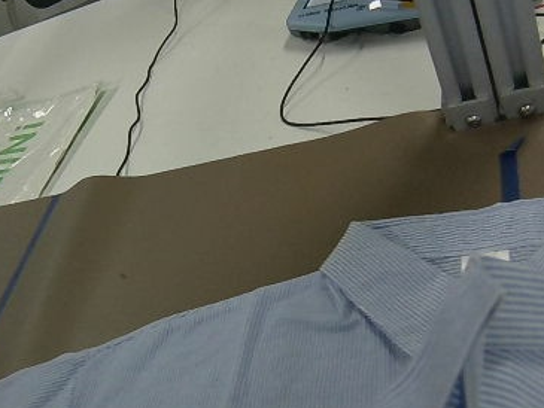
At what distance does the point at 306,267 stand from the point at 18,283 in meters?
0.264

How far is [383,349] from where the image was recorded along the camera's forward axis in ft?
1.245

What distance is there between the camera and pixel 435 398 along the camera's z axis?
8.49 inches

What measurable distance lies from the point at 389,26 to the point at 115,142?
1.201 ft

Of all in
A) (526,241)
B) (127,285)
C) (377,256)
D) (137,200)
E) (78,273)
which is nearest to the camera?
(526,241)

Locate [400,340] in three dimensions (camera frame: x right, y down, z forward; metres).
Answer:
(0.069, 0.074, 0.377)

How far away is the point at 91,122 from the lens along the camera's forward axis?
0.947 metres

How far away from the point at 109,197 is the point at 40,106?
0.529 meters

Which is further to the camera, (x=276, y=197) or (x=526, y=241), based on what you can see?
(x=276, y=197)

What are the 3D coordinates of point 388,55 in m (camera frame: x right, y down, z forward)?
(0.127, -0.162, 0.769)

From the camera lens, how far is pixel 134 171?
0.813 meters

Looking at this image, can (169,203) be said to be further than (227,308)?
Yes

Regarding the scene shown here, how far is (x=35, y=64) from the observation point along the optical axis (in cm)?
119.4

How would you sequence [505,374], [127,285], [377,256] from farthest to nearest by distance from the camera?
1. [127,285]
2. [377,256]
3. [505,374]

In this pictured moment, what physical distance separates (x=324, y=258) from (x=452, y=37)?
0.511ft

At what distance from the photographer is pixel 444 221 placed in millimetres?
427

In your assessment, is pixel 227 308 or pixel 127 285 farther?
pixel 127 285

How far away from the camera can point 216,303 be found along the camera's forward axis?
1.490 ft

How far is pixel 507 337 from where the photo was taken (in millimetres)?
342

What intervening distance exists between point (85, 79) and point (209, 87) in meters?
0.275

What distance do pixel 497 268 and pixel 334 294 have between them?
0.324 feet

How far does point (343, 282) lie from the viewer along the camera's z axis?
1.376ft

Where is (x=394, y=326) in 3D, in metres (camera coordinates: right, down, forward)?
(0.067, 0.068, 0.384)
